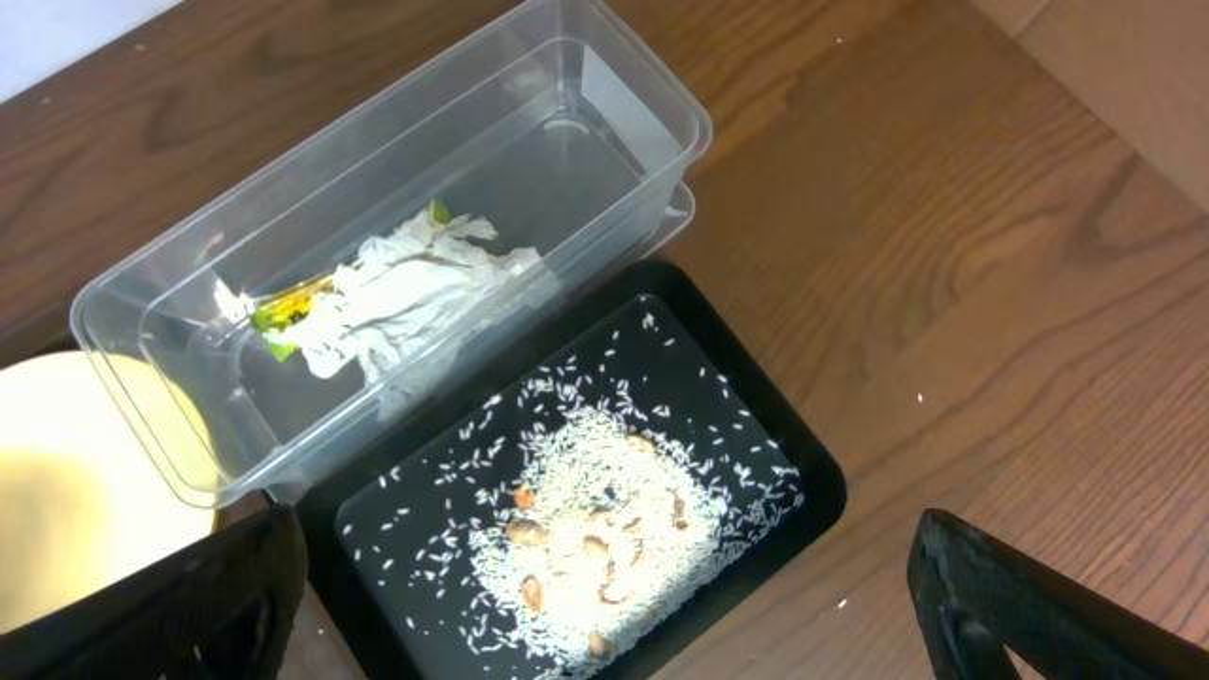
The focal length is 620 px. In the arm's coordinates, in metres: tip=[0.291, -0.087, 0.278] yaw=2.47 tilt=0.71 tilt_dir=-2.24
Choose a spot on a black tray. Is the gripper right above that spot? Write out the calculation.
Black tray: pixel (652, 286)
Spot straight below the gripper: (600, 528)
Error right in the image ~ 0.033 m
Error up in the image ~ 0.154 m
Image right, in the arm's axes = (cos(yaw), sin(yaw)) = (cos(2.47), sin(2.47)) = (-0.783, 0.622)
Image up, in the arm's axes = (-sin(yaw), cos(yaw)) = (-0.622, -0.783)
Move = error right * image right + error up * image up = 0.033 * (-0.783, 0.622) + 0.154 * (-0.622, -0.783) = (-0.122, -0.100) m
Goal = tip + move = (0.291, -0.087) + (-0.122, -0.100) = (0.169, -0.187) m
Distance to move = sqrt((-0.122)**2 + (-0.100)**2) = 0.158 m
Lined up (within 0.02 m)? 0.158 >= 0.02, so no
